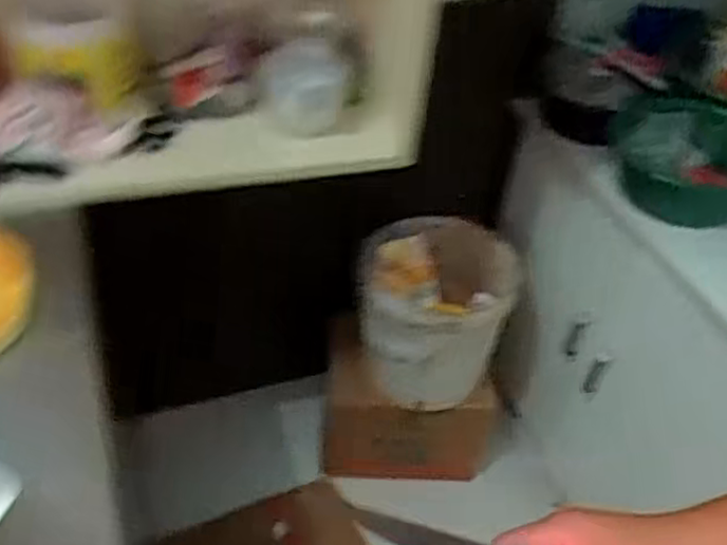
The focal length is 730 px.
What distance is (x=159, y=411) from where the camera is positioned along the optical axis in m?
1.510

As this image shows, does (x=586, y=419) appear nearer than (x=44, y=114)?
No

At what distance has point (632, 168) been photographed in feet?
3.819

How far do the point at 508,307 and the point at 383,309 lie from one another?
8.47 inches

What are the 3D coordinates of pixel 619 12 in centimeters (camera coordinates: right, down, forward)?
(47.1, -47.9, 144.4)

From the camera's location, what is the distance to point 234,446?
1.585m

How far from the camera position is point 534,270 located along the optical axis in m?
1.262

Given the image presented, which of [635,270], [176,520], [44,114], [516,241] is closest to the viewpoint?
[44,114]

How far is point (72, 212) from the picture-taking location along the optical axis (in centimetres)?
81.5

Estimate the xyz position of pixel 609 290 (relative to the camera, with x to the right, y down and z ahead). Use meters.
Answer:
(0.390, 0.032, 1.209)

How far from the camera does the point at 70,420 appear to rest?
77.7cm

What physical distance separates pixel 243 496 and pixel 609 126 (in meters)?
1.045

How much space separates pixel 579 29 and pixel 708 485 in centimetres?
82.5

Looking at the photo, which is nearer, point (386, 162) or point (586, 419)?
point (386, 162)

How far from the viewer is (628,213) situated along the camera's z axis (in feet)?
3.876

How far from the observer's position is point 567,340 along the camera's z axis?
1.252 m

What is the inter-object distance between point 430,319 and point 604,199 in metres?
0.339

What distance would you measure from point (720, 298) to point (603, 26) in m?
0.566

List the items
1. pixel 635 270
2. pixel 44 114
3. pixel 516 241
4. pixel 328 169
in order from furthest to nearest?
pixel 516 241, pixel 635 270, pixel 328 169, pixel 44 114

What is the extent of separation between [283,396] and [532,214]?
67.2 centimetres

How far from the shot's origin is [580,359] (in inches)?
49.17

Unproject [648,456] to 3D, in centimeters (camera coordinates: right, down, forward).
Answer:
(47.5, 31.1, 125.2)

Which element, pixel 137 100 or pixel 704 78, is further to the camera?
pixel 704 78
